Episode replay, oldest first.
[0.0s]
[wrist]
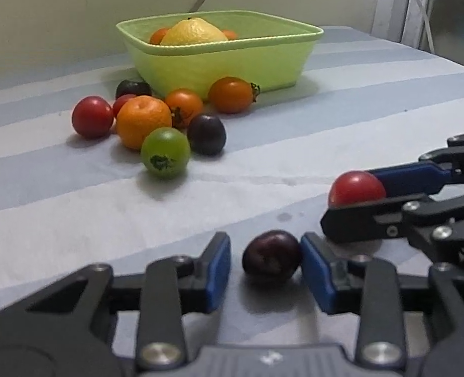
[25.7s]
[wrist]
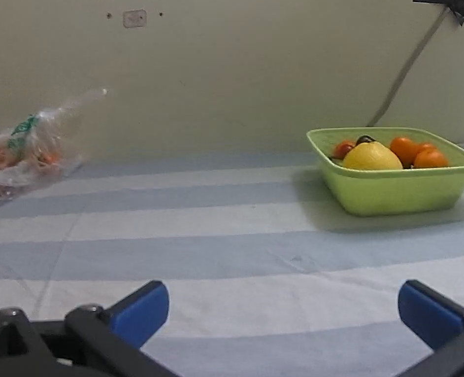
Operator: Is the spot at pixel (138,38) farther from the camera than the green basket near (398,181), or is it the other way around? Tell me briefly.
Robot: The spot at pixel (138,38), I'd say.
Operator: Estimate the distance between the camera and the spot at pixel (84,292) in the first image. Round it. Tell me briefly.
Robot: About 9 cm from the camera.
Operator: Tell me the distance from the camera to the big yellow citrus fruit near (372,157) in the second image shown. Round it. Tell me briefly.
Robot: That's 35 cm.
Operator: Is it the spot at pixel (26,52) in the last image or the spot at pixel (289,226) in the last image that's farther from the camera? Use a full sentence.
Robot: I'd go with the spot at pixel (26,52) in the last image.
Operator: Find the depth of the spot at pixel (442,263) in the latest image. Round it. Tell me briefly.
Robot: About 27 cm.
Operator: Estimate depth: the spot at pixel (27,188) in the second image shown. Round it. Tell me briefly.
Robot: 49 cm, roughly.
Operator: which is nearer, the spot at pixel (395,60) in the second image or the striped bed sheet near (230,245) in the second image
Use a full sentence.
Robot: The striped bed sheet near (230,245) in the second image is closer.
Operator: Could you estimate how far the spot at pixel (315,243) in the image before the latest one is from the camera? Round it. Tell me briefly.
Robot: I'd say 14 cm.
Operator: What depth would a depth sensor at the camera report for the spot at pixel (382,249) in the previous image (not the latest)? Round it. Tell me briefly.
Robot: It's about 18 cm away.
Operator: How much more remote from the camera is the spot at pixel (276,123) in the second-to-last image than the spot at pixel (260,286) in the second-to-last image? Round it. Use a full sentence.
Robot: The spot at pixel (276,123) in the second-to-last image is 12 cm farther back.
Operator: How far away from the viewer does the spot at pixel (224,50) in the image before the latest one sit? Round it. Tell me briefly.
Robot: Somewhere near 28 cm.
